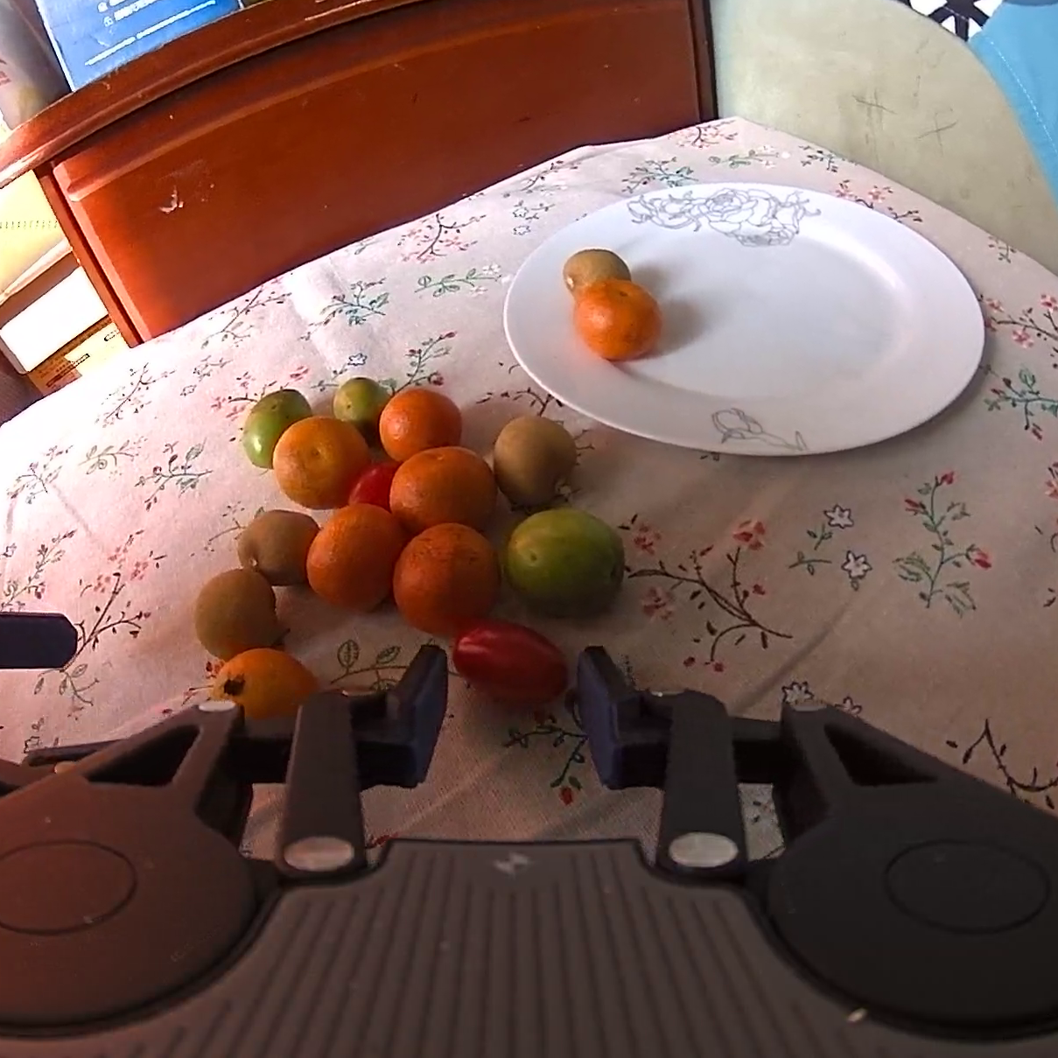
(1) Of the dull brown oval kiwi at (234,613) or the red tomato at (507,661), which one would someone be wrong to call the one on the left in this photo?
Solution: The red tomato
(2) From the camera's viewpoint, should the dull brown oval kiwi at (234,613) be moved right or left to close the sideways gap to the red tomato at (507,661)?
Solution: Right
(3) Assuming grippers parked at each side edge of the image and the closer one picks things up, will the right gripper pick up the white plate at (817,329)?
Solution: Yes
